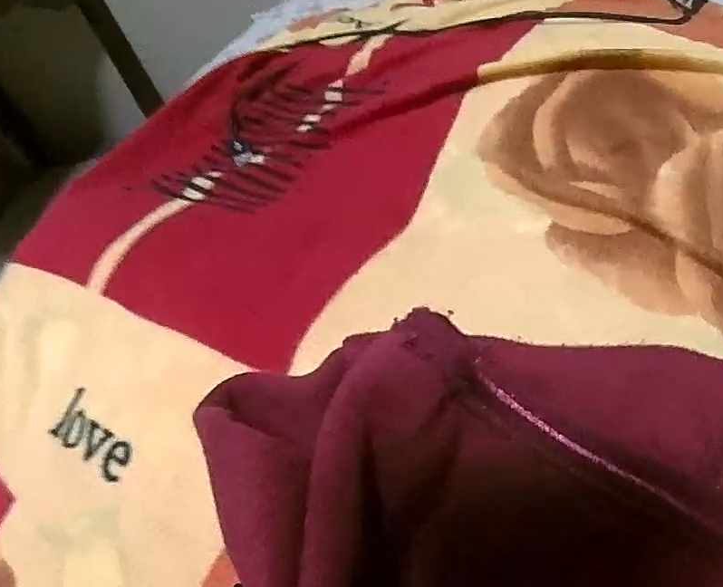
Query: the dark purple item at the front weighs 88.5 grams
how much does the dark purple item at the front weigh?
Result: it weighs 88.5 grams.
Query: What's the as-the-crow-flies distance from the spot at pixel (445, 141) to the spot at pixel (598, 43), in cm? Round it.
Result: Approximately 10 centimetres.
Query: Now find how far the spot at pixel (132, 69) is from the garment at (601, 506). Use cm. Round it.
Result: Approximately 177 centimetres.
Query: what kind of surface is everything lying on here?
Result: a patterned red and cream fabric sheet
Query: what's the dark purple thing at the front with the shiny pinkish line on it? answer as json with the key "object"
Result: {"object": "piece of cloth or garment"}
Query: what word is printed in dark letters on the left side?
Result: love
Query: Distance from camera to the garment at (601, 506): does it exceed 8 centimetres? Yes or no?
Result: Yes.
